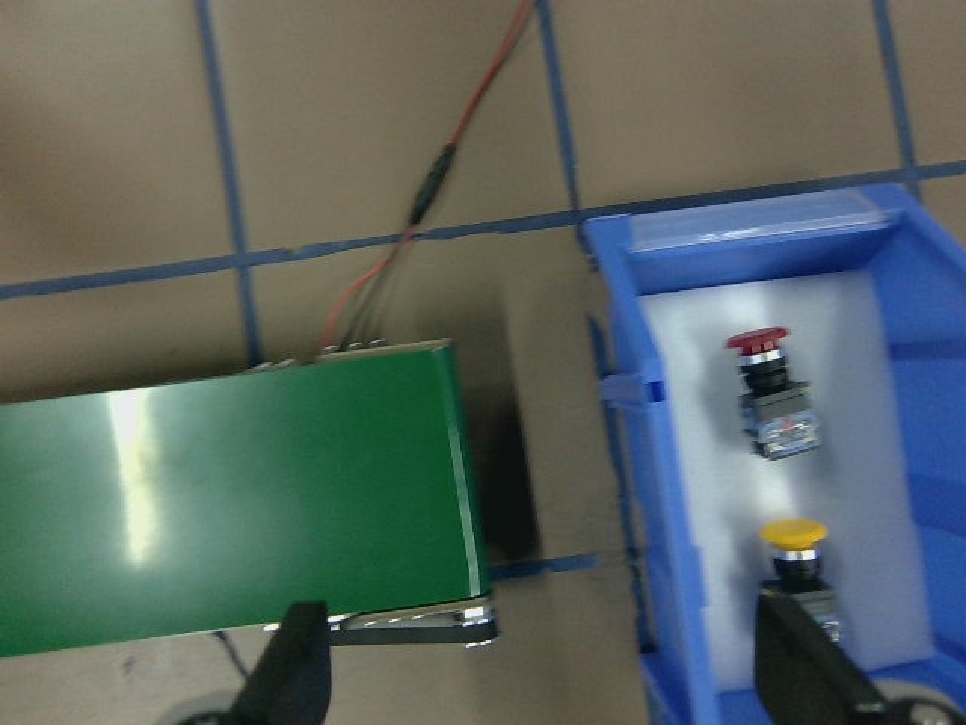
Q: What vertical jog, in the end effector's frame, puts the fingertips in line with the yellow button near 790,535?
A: Down 7.6cm
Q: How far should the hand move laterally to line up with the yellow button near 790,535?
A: Right 17.7cm
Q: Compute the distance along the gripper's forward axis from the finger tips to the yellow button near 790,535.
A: 27.1cm
